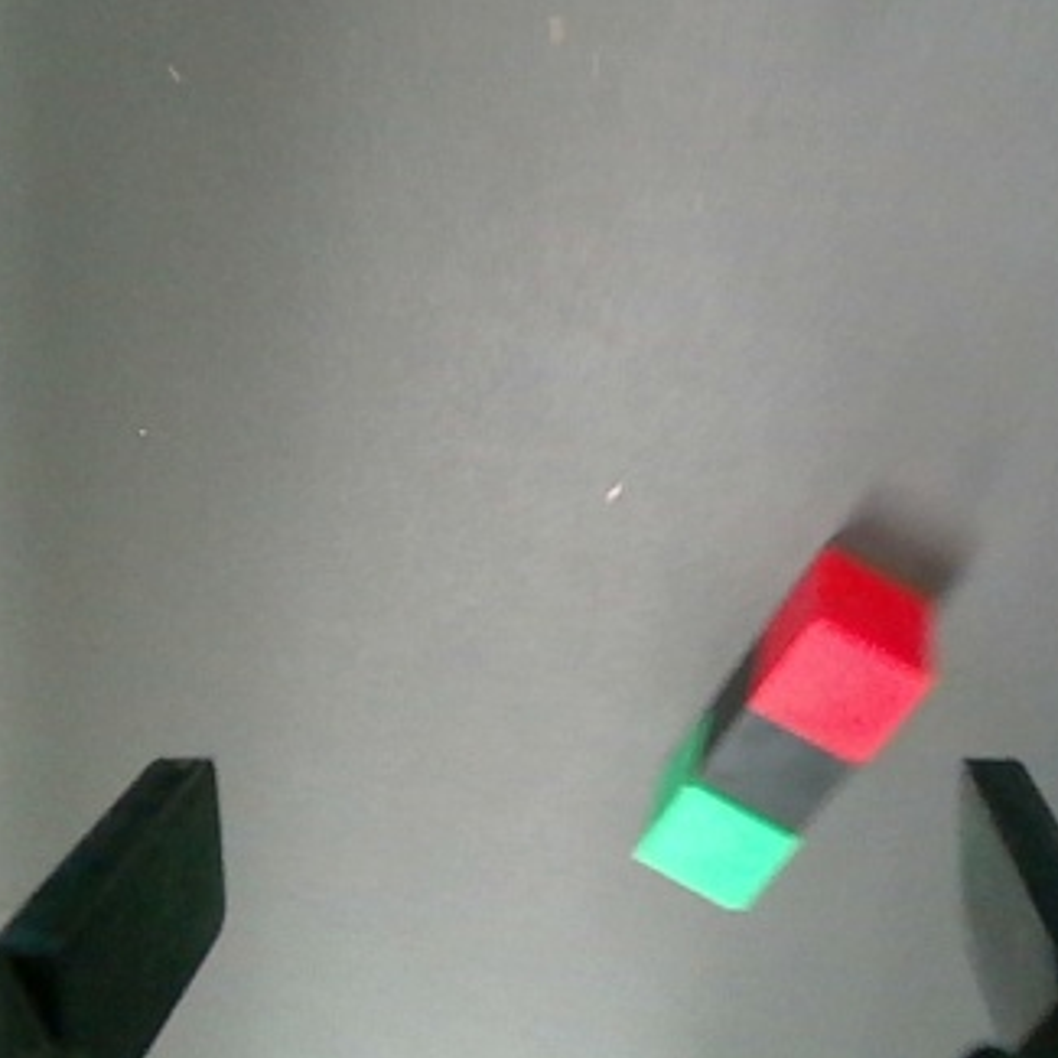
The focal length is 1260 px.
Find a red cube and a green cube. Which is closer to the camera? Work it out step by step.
Red cube: at (841, 659), depth: about 33.0 cm
Green cube: at (711, 841), depth: about 36.4 cm
Depths: 33.0 < 36.4
Closer: red cube
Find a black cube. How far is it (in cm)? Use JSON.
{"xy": [782, 756], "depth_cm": 34.7}
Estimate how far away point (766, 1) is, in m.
0.302
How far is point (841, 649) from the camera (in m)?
0.329
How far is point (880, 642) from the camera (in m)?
0.331
